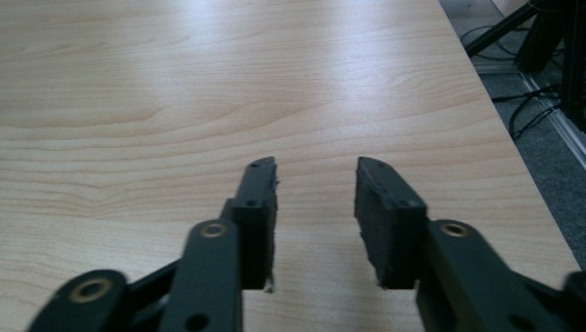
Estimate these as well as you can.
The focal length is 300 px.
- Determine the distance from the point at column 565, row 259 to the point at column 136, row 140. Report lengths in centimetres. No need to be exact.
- 21 cm.
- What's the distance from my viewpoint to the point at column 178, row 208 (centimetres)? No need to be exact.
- 14 cm.
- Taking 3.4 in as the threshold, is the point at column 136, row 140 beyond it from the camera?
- Yep.
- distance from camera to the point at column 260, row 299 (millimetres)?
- 110 mm.
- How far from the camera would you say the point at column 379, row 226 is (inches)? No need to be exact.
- 3 in.
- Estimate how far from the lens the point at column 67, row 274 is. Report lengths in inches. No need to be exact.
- 5 in.
